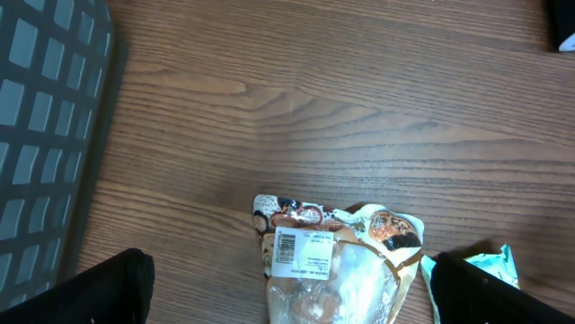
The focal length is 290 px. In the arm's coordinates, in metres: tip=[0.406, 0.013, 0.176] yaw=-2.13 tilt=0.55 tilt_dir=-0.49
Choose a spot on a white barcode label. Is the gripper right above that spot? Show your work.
White barcode label: at (287, 245)
Where the gripper would land: (295, 219)
Offset right in the image ≈ -0.006 m
Offset up in the image ≈ -0.020 m
Image right, in the arm's axes = (cos(yaw), sin(yaw)) = (cos(-2.13), sin(-2.13)) = (-0.531, -0.848)
Image up, in the arm's axes = (-sin(yaw), cos(yaw)) = (0.848, -0.531)
Move = offset right × image right + offset up × image up = -0.006 × (-0.531, -0.848) + (-0.020) × (0.848, -0.531) = (-0.014, 0.016) m
Goal = tip + move = (0.406, 0.013) + (-0.014, 0.016) = (0.392, 0.029) m
Distance to move = √((-0.014)² + 0.016²) = 0.021 m
Lined up (within 0.02 m)? 0.021 ≥ 0.02, so no
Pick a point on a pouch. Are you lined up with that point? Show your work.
Pouch: at (332, 269)
Where the gripper would land: (295, 219)
Offset right in the image ≈ 0.032 m
Offset up in the image ≈ -0.042 m
Image right, in the arm's axes = (cos(yaw), sin(yaw)) = (cos(-2.13), sin(-2.13)) = (-0.531, -0.848)
Image up, in the arm's axes = (-sin(yaw), cos(yaw)) = (0.848, -0.531)
Move = offset right × image right + offset up × image up = 0.032 × (-0.531, -0.848) + (-0.042) × (0.848, -0.531) = (-0.053, -0.005) m
Goal = tip + move = (0.406, 0.013) + (-0.053, -0.005) = (0.353, 0.008) m
Distance to move = √((-0.053)² + (-0.005)²) = 0.053 m
Lined up (within 0.02 m)? 0.053 ≥ 0.02, so no
